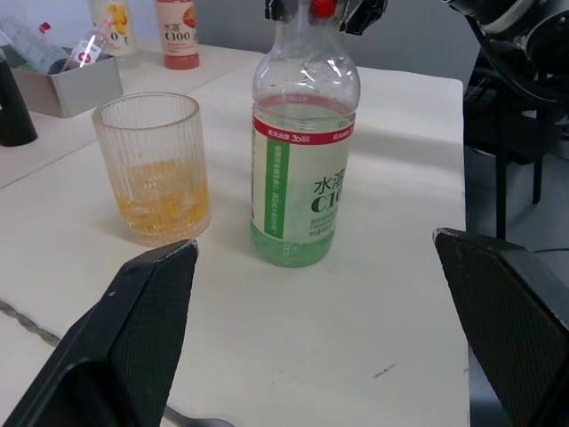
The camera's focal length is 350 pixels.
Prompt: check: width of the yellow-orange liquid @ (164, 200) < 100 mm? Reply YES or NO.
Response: YES

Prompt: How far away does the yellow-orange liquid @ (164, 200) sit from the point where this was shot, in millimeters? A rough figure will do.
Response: 238 mm

